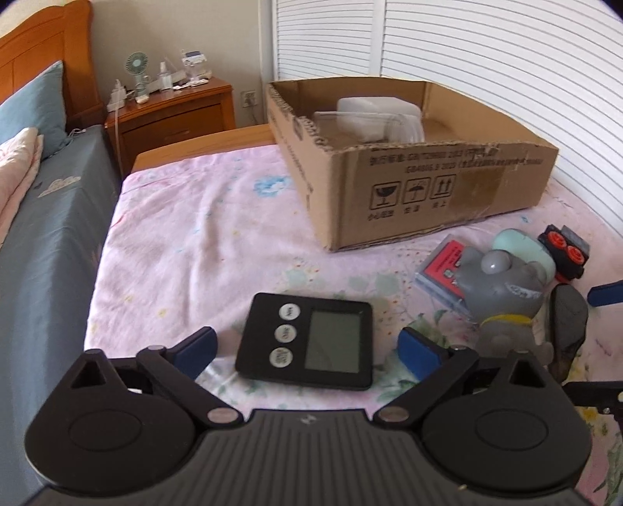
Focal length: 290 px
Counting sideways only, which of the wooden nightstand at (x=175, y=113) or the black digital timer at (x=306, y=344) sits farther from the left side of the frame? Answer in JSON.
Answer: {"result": "the black digital timer"}
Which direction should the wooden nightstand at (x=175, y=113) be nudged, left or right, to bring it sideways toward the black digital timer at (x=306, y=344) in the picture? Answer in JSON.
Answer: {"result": "right"}
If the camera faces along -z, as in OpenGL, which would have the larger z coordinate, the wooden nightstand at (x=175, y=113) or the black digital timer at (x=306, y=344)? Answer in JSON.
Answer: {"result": "the black digital timer"}
